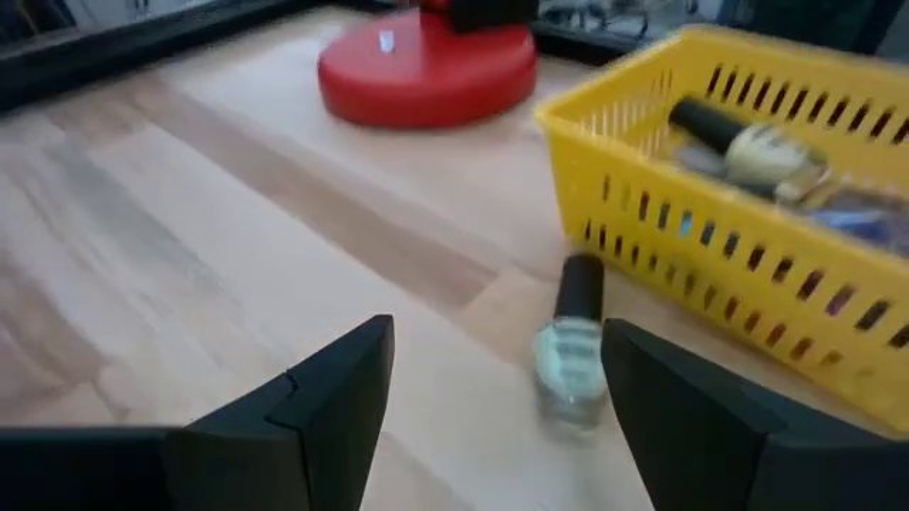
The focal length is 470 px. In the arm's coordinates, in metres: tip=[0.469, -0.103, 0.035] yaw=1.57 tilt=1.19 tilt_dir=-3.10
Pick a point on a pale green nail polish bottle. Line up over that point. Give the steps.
Pale green nail polish bottle: pixel (571, 352)
Going straight down, the gripper lands at: (505, 434)
Error right in the image ≈ 0.022 m
Error up in the image ≈ 0.018 m
Image right, in the arm's axes = (cos(yaw), sin(yaw)) = (cos(1.57), sin(1.57)) = (0.001, 1.000)
Image up, in the arm's axes = (-sin(yaw), cos(yaw)) = (-1.000, 0.001)
Move = error right * image right + error up * image up = 0.022 * (0.001, 1.000) + 0.018 * (-1.000, 0.001) = (-0.018, 0.022) m
Goal = tip + move = (0.469, -0.103) + (-0.018, 0.022) = (0.451, -0.081) m
Distance to move = sqrt((-0.018)^2 + 0.022^2) = 0.028 m
Already lined up (within 0.02 m)? 0.028 >= 0.02, so no
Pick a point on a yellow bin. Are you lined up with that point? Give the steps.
Yellow bin: pixel (796, 284)
Going straight down, the gripper lands at: (505, 434)
Error right in the image ≈ 0.079 m
Error up in the image ≈ 0.018 m
Image right, in the arm's axes = (cos(yaw), sin(yaw)) = (cos(1.57), sin(1.57)) = (0.001, 1.000)
Image up, in the arm's axes = (-sin(yaw), cos(yaw)) = (-1.000, 0.001)
Move = error right * image right + error up * image up = 0.079 * (0.001, 1.000) + 0.018 * (-1.000, 0.001) = (-0.018, 0.079) m
Goal = tip + move = (0.469, -0.103) + (-0.018, 0.079) = (0.451, -0.024) m
Distance to move = sqrt((-0.018)^2 + 0.079^2) = 0.081 m
Lined up (within 0.02 m)? 0.081 >= 0.02, so no
